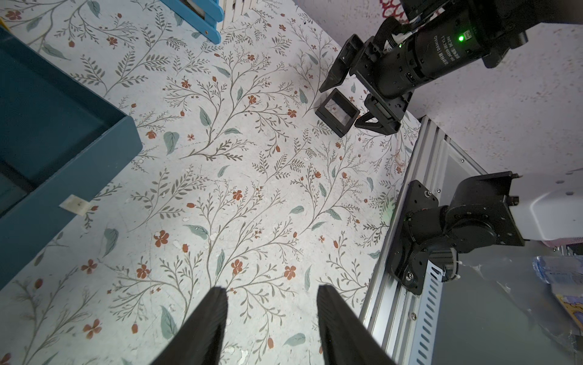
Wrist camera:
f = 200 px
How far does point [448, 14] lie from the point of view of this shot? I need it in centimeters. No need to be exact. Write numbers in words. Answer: twenty-one centimetres
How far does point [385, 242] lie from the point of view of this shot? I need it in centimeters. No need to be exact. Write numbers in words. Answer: thirty-six centimetres
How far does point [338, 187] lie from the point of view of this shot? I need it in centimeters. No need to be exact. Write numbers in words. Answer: thirty-six centimetres
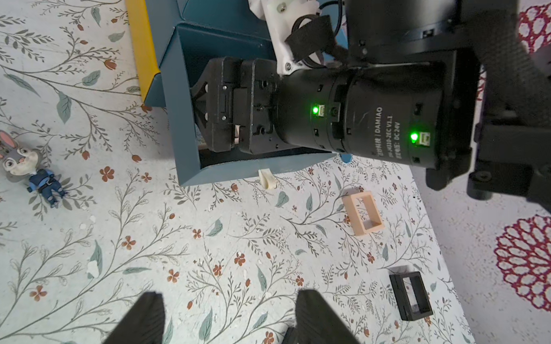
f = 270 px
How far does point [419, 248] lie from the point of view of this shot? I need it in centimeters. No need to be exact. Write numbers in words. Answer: sixty-six centimetres
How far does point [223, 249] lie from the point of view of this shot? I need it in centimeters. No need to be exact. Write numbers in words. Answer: thirty-five centimetres
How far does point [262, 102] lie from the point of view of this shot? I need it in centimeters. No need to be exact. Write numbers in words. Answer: twenty centimetres
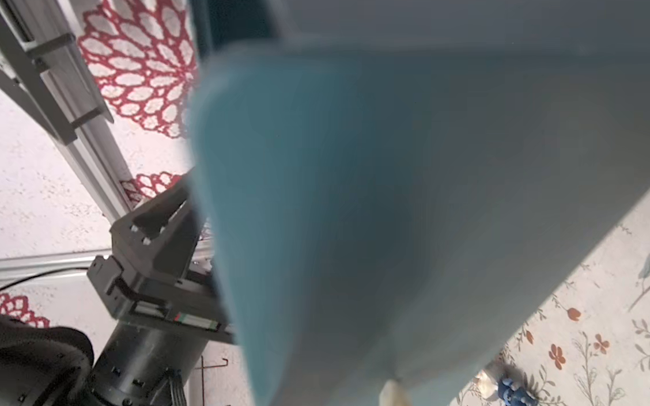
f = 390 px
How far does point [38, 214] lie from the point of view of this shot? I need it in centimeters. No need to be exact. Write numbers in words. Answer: sixty-six centimetres
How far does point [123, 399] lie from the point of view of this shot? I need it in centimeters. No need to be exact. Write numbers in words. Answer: twenty-five centimetres
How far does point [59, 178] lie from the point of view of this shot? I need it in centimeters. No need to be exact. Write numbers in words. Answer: sixty centimetres
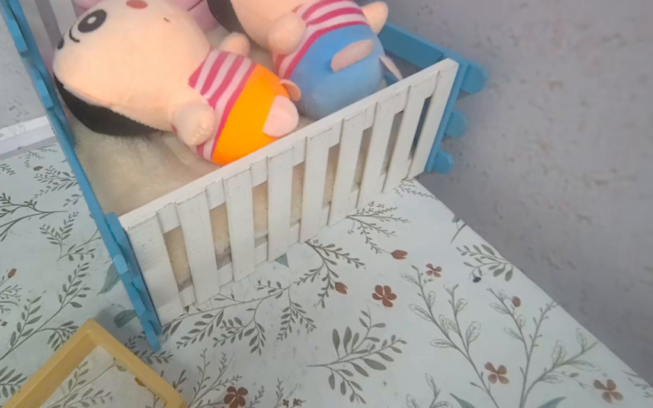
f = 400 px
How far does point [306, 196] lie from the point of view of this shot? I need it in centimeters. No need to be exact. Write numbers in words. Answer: thirty centimetres
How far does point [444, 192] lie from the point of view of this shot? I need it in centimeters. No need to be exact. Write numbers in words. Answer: forty-two centimetres
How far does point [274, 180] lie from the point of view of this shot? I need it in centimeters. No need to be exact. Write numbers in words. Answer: twenty-six centimetres
